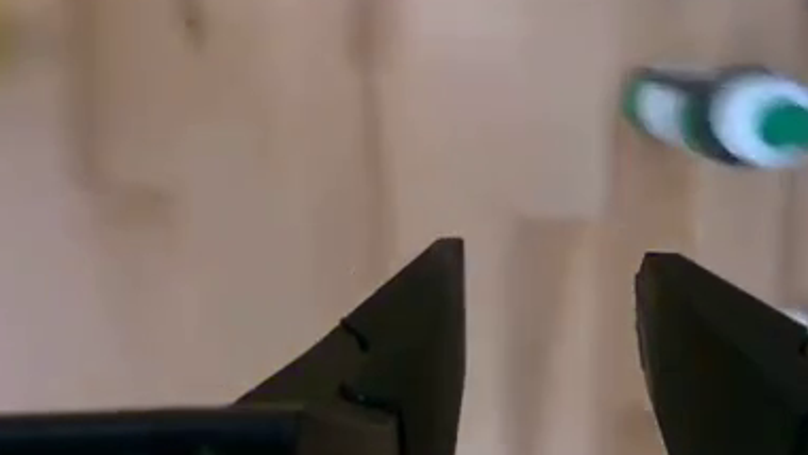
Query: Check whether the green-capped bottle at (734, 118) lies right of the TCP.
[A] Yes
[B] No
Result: [A] Yes
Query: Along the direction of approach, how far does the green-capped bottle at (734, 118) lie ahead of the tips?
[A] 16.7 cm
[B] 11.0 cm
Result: [B] 11.0 cm
